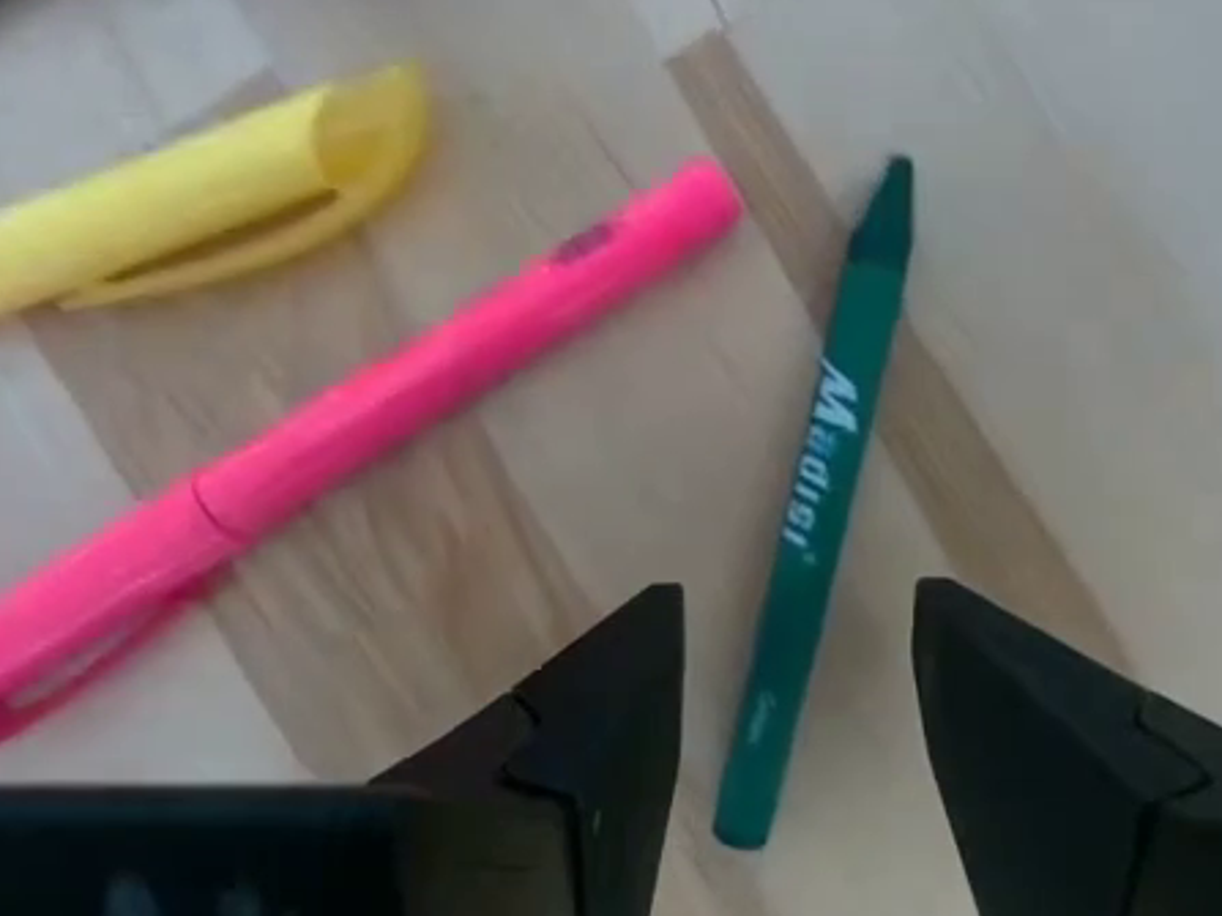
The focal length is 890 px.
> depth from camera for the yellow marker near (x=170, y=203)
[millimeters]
Roughly 106 mm
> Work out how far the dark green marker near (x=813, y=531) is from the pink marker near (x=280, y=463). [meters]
Roughly 0.067 m
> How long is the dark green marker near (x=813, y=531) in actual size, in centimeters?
Roughly 9.0 cm
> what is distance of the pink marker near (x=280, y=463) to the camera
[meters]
Roughly 0.110 m
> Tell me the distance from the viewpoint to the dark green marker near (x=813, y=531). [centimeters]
Roughly 11.1 cm
